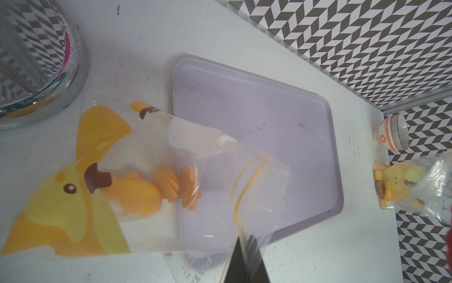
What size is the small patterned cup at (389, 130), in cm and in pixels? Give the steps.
Real size ~ 10.7 cm
Edge pixels: (386, 118), (394, 150)
Apparent size = sqrt((394 - 386)**2 + (150 - 118)**2) = 33 px
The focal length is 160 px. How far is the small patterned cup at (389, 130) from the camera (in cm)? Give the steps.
Depth = focal length * real size / apparent size = 160 * 10.7 / 33 = 51.9 cm
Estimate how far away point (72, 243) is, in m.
0.148
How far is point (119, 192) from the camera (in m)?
0.159
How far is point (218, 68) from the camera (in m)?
0.270
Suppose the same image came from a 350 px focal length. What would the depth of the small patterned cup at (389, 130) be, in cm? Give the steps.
Depth = focal length * real size / apparent size = 350 * 10.7 / 33 = 113.5 cm
